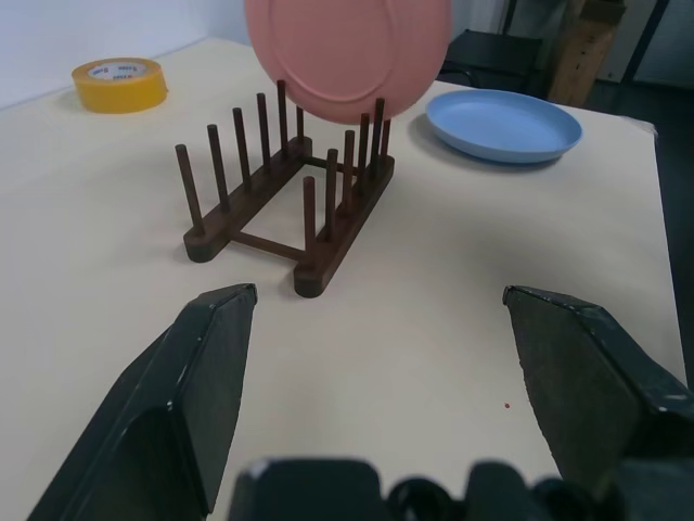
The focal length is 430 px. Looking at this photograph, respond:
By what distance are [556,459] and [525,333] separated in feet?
0.087

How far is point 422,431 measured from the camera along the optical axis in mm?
233

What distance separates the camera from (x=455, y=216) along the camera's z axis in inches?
15.40

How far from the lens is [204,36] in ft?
2.460

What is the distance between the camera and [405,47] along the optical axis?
31.4 centimetres

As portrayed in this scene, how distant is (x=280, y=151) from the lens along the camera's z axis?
17.14 inches

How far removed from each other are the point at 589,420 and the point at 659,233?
1.334 ft

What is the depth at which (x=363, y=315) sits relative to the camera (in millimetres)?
297

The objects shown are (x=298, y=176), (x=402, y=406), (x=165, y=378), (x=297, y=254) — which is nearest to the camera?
(x=165, y=378)

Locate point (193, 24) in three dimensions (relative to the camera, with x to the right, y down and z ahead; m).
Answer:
(-0.262, -0.406, 0.723)

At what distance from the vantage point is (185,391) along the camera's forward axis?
62 millimetres

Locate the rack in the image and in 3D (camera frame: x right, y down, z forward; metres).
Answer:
(287, 207), at (-0.054, -0.049, 0.390)

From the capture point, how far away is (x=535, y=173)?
1.506ft

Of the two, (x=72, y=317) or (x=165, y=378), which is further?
(x=72, y=317)

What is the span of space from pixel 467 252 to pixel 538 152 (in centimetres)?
17.7

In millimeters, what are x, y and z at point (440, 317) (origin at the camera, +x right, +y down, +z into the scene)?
(65, 38, 299)

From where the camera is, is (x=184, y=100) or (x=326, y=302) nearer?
(x=326, y=302)

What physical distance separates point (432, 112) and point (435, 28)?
0.739ft
